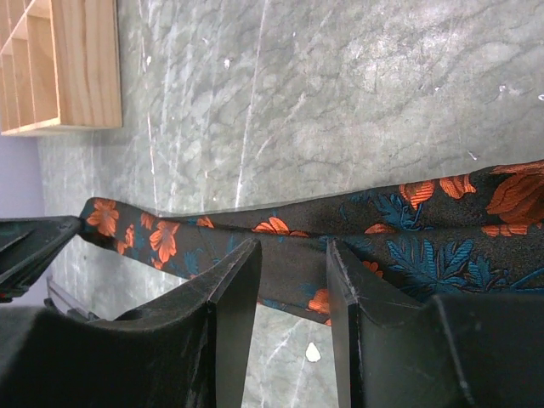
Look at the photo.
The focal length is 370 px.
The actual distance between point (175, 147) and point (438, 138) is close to 19.6 cm.
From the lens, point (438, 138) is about 11.7 cm away.
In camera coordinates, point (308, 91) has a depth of 16.2 cm.
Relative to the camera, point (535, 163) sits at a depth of 9.4 cm.
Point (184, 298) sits 8.7 cm from the camera.
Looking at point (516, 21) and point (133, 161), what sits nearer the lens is point (516, 21).
